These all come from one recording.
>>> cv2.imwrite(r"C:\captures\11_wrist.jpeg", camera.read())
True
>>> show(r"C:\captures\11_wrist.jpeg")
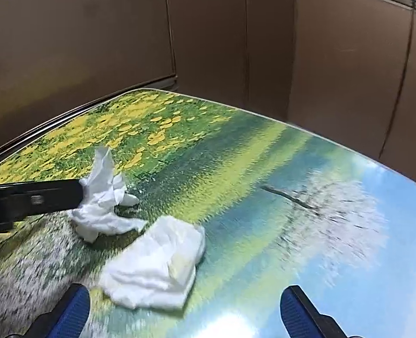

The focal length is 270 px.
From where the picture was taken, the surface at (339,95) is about 916 millimetres away.
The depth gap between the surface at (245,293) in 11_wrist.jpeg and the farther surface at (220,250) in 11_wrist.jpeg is 28 millimetres.
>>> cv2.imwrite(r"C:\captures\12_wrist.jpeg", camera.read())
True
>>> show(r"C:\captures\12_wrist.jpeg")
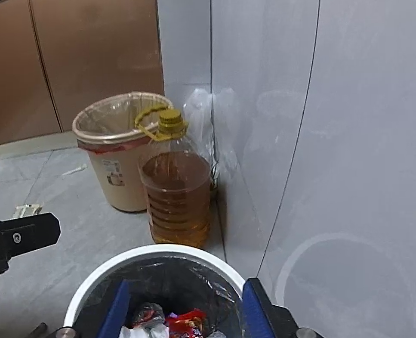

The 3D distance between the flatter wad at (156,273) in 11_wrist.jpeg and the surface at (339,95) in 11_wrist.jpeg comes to 1001 millimetres.
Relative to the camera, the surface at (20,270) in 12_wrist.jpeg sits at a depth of 566 millimetres.
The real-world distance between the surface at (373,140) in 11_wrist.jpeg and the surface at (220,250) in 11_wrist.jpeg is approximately 954 millimetres.
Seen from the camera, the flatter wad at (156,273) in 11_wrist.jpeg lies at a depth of 154 millimetres.
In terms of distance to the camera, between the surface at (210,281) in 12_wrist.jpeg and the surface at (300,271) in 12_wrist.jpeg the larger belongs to the surface at (210,281) in 12_wrist.jpeg.
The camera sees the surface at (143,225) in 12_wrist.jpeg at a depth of 716 millimetres.
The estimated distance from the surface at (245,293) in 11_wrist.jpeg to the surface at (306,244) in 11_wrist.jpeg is 62 millimetres.
